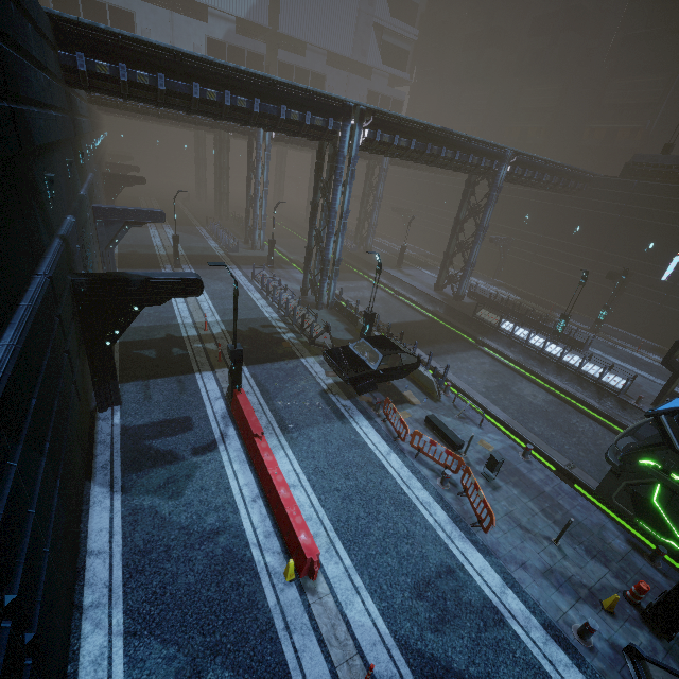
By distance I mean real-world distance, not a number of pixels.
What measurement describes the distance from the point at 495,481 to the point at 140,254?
29.8 meters

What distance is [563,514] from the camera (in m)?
11.3

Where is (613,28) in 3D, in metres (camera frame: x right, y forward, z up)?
(33.12, 41.00, 37.60)

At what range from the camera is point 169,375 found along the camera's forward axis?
14.5m

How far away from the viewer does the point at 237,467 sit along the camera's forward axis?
35.8ft

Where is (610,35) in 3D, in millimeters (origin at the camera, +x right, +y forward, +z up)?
(33010, 41344, 37016)

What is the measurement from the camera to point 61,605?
20.8 ft

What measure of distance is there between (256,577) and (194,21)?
5959cm

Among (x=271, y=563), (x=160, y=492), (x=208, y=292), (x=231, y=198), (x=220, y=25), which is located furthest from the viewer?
(x=231, y=198)

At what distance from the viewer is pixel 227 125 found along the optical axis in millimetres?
28734

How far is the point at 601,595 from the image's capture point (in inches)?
359

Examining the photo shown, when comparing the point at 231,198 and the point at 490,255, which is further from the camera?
the point at 231,198

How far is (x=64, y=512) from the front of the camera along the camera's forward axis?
639 centimetres

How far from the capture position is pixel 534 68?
150ft

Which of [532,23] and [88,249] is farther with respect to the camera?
[532,23]

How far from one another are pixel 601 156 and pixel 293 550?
55.6 m

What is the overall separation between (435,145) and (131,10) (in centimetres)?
4357

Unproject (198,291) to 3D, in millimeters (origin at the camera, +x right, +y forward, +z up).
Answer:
(-4878, 11781, 1675)

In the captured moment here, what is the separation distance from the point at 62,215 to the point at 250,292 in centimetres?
1375

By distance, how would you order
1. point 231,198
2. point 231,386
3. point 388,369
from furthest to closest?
point 231,198, point 388,369, point 231,386

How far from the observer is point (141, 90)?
1410 cm

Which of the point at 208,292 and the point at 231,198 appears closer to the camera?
the point at 208,292

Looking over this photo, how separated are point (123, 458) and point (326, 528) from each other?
6.59 metres
